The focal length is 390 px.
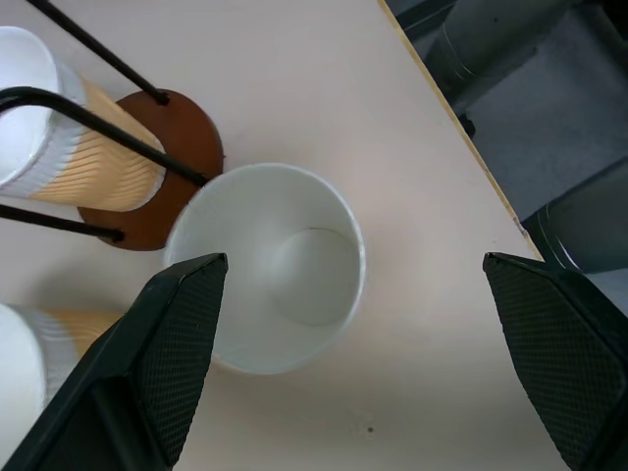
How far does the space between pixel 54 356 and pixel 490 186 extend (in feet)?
0.731

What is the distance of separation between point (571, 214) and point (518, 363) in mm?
356

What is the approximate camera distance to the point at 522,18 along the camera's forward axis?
0.978ft

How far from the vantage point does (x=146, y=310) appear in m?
0.069

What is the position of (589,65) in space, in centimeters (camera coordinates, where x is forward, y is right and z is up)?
(85.9, 61.9, 38.7)

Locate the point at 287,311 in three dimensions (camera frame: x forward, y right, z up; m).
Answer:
(0.225, -0.016, -0.043)

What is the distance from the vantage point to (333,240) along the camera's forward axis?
22.4 cm

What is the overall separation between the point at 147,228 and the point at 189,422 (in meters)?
0.189

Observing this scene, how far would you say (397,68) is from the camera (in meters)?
0.230

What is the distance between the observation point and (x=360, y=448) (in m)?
0.208

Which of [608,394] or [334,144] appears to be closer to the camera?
[608,394]

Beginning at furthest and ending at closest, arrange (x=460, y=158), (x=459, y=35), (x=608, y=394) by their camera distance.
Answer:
1. (x=459, y=35)
2. (x=460, y=158)
3. (x=608, y=394)

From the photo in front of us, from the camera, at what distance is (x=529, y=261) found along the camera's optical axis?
0.089 metres

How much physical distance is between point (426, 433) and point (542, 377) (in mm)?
145

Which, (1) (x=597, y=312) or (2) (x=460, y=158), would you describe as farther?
(2) (x=460, y=158)

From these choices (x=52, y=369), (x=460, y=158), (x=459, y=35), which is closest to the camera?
(x=52, y=369)

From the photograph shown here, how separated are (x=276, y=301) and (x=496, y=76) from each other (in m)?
0.307

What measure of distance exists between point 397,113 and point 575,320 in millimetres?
181

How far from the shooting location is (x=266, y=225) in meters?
0.201

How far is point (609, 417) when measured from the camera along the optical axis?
0.061m

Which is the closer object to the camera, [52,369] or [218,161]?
[52,369]

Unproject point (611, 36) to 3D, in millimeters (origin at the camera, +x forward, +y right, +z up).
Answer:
(855, 666, 449)

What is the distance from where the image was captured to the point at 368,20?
9.37 inches
